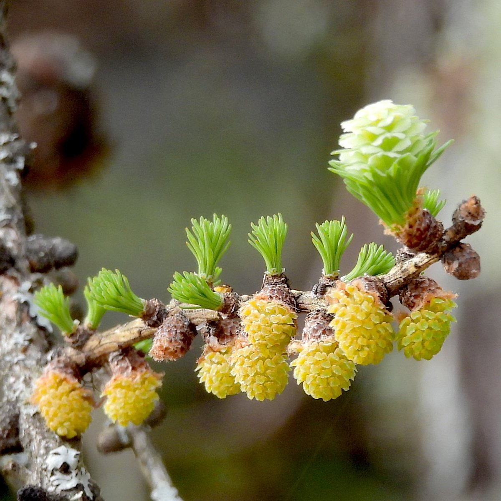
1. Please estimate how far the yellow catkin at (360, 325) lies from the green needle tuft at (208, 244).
About 0.8 inches apart.
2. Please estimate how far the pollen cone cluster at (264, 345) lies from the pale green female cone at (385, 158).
About 0.8 inches apart.
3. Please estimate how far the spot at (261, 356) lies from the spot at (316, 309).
About 0.3 inches apart.
